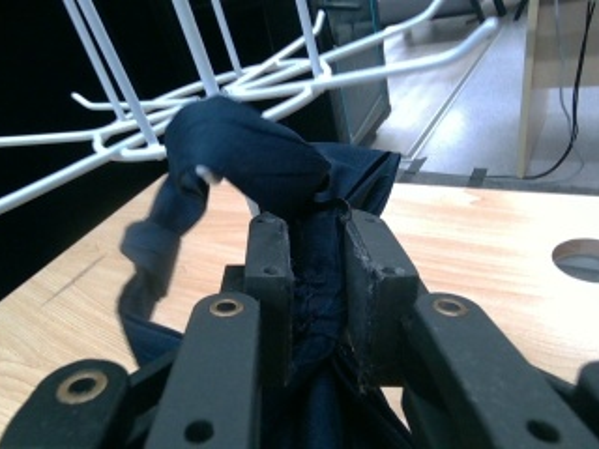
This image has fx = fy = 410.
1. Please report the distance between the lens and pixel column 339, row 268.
9.9 centimeters
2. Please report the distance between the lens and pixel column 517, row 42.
259.2 centimeters
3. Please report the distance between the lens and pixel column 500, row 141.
172.1 centimeters
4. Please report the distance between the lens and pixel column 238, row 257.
41.0 centimeters
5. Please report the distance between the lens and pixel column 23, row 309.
43.2 centimeters
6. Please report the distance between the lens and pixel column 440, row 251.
35.1 centimeters
